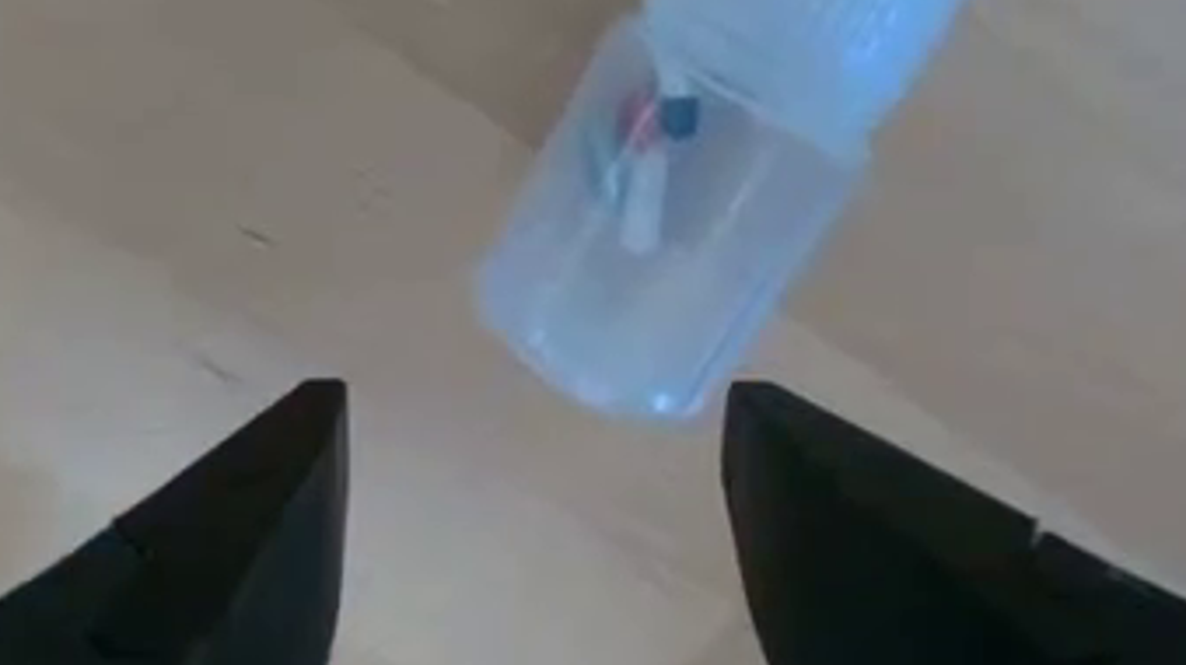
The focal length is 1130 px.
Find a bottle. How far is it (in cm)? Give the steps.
Location: (704, 159)
Endpoints: (585, 78), (830, 221)
Apparent size = √((830 − 585)² + (221 − 78)²) = 284 px
Actual size ≈ 3.9 cm
Distance from the camera = focal length × actual size ÷ apparent size = 1130 × 3.9 ÷ 284 = 15.5 cm
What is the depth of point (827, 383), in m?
0.169
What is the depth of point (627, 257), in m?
0.156
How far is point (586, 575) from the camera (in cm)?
19.0
